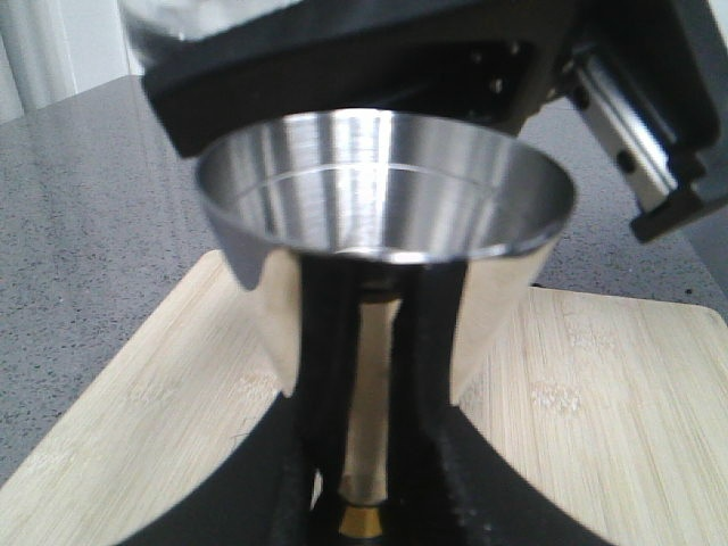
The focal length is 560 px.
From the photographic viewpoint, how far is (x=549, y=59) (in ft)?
0.34

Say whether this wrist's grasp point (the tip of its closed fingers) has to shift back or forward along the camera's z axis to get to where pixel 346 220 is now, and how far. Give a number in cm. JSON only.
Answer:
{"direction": "back", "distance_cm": 1.9}

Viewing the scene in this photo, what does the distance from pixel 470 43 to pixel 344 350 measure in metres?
0.07

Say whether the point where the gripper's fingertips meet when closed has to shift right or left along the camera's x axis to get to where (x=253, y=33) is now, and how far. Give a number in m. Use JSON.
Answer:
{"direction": "left", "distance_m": 0.018}

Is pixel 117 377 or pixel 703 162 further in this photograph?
pixel 117 377

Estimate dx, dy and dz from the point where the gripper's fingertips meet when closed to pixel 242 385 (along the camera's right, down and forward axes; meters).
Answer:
(-0.051, 0.023, 0.119)

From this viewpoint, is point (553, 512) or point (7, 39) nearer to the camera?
point (553, 512)

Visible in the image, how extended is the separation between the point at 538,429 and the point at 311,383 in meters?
0.17

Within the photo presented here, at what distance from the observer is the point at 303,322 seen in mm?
63

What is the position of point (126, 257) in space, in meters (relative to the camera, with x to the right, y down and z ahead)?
(-0.151, 0.005, 0.357)

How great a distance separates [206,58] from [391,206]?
39 millimetres

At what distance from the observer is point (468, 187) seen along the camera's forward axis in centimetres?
9.7

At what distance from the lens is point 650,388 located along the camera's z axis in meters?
0.24

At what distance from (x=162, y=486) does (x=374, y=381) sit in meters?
0.16

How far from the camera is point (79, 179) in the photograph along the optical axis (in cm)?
46.1

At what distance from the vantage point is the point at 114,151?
20.37 inches

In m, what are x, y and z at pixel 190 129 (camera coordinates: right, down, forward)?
(-0.032, -0.022, 0.103)

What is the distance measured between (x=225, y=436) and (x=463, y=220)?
15.3 cm

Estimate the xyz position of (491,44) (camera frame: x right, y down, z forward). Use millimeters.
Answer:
(25, -40, 111)

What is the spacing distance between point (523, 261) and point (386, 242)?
38 mm

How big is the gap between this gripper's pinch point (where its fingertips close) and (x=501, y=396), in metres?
0.13

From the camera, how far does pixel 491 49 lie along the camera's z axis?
0.11m

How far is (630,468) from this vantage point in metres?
0.20

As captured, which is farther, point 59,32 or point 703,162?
point 59,32

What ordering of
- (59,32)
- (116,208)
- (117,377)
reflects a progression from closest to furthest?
1. (117,377)
2. (116,208)
3. (59,32)

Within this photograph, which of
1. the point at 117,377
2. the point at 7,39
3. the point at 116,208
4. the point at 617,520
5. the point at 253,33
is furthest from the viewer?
the point at 7,39

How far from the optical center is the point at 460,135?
9.5 cm
